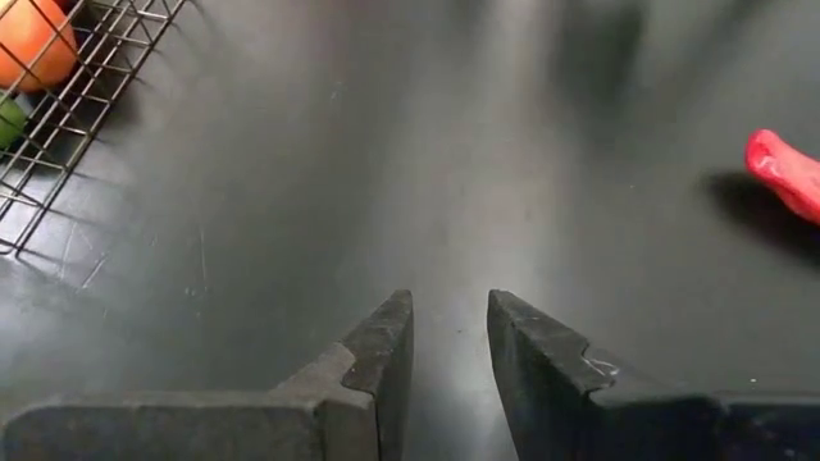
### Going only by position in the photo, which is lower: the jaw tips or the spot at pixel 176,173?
In the photo, the jaw tips appear lower than the spot at pixel 176,173.

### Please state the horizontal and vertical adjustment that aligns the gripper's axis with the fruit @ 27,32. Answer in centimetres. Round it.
Shift 25 centimetres to the left and 9 centimetres up.

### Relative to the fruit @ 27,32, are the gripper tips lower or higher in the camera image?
In the camera image, the gripper tips appear lower than the fruit @ 27,32.

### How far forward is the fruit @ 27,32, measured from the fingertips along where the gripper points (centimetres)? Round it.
19 centimetres or so.

